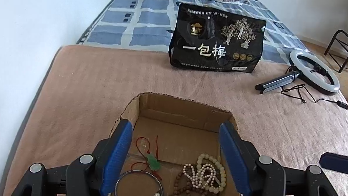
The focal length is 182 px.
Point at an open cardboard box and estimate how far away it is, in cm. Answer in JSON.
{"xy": [182, 108], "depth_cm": 29.9}
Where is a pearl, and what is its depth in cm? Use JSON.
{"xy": [157, 195], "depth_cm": 21.9}
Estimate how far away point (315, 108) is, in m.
0.408
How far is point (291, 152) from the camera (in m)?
0.299
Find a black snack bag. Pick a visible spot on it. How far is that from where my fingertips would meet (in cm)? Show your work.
Where the fingertips would meet: pixel (174, 124), depth ~ 13.1 cm
Black snack bag: pixel (218, 40), depth ~ 42.1 cm
Forward = object depth - fingertip depth = 42.1 - 13.1 = 29.0 cm
Right of the fingertips ~ 10.5 cm
Down from the fingertips ~ -12.2 cm
Total distance = sqrt(forward**2 + right**2 + down**2) = sqrt(29.0**2 + 10.5**2 + (-12.2)**2) = 33.2 cm
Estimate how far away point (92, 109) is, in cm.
31.7
